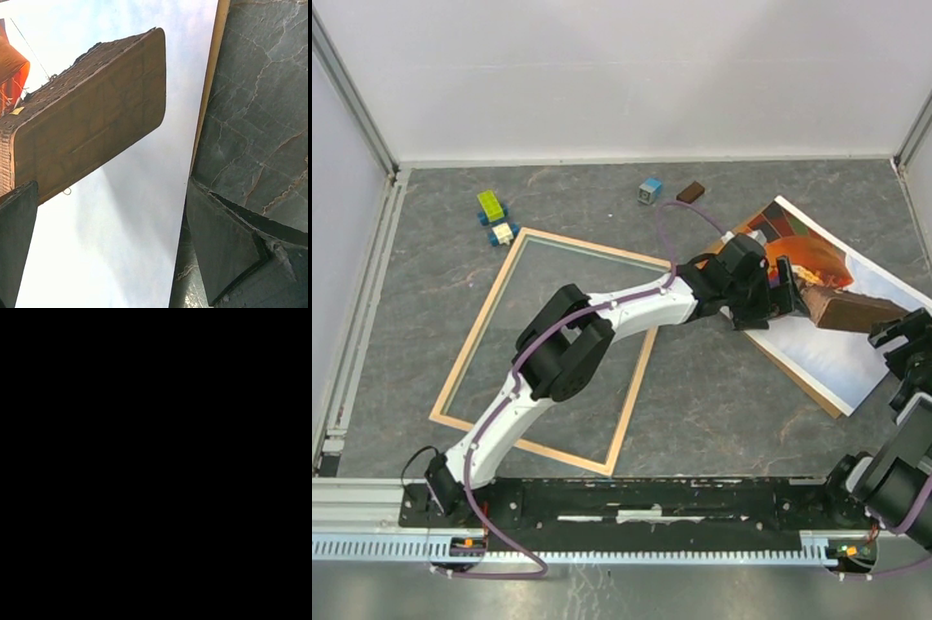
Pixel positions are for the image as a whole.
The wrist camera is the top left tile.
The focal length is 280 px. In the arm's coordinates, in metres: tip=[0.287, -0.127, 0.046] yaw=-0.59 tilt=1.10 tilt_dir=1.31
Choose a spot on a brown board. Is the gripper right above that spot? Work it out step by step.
Brown board: pixel (205, 93)
Spot straight below the gripper: (140, 186)
Gap right in the picture ≈ 0.044 m
Gap up in the picture ≈ 0.053 m
Picture right, in the arm's axes = (cos(yaw), sin(yaw)) = (cos(-0.59), sin(-0.59)) = (0.831, -0.556)
Picture up, in the arm's axes = (-sin(yaw), cos(yaw)) = (0.556, 0.831)
Move = gap right × picture right + gap up × picture up = 0.044 × (0.831, -0.556) + 0.053 × (0.556, 0.831) = (0.066, 0.020) m
Goal = tip + move = (0.287, -0.127) + (0.066, 0.020) = (0.353, -0.107) m
Length of the move = √(0.066² + 0.020²) = 0.069 m
Lined up (within 0.02 m)? 0.069 ≥ 0.02, so no
